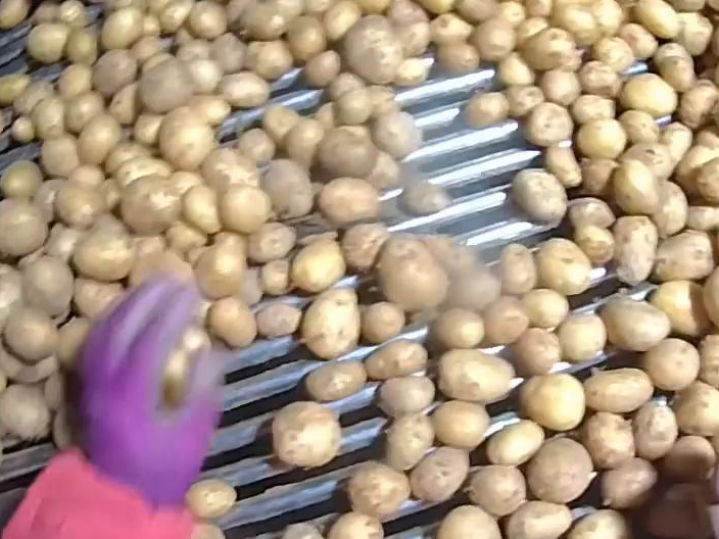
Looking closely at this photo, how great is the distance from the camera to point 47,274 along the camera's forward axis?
1.506 feet

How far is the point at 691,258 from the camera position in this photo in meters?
0.461

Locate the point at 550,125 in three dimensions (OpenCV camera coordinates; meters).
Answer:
(0.160, -0.124, 0.508)

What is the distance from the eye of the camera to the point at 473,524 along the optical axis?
419 mm

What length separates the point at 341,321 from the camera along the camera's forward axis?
474 mm

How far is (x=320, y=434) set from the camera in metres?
0.443

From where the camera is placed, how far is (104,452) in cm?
34.7

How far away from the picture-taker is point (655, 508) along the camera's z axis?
414 mm

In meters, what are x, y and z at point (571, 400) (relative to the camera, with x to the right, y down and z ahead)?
(0.157, 0.097, 0.443)

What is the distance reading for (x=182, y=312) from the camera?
36.6 cm

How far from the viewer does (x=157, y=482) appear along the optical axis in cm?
34.3
